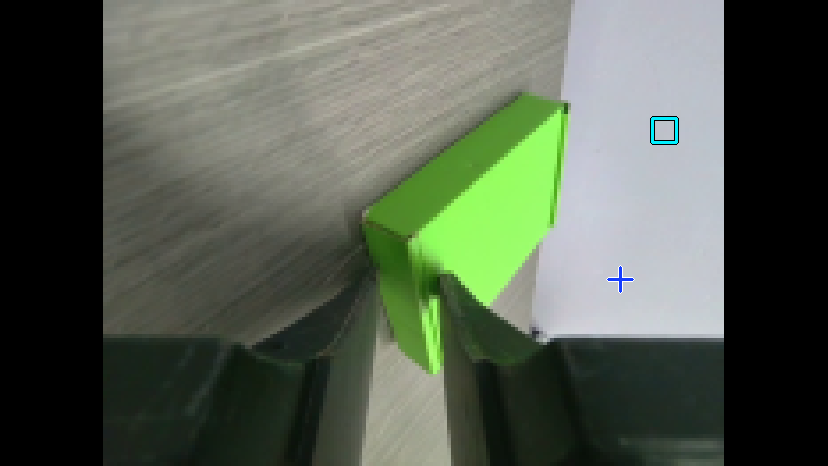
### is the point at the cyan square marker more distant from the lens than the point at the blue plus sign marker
No

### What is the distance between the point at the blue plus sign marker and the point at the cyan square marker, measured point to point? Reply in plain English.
Roughly 146 millimeters in a straight line.

